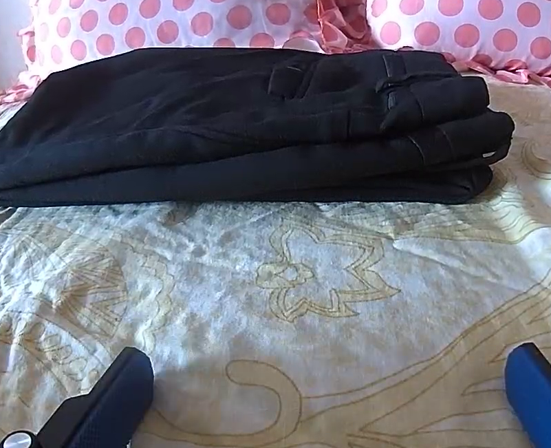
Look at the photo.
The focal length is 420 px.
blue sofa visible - No.
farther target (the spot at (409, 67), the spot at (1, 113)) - The spot at (1, 113).
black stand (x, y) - No black stand in view.
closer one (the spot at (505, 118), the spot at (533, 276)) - The spot at (533, 276).
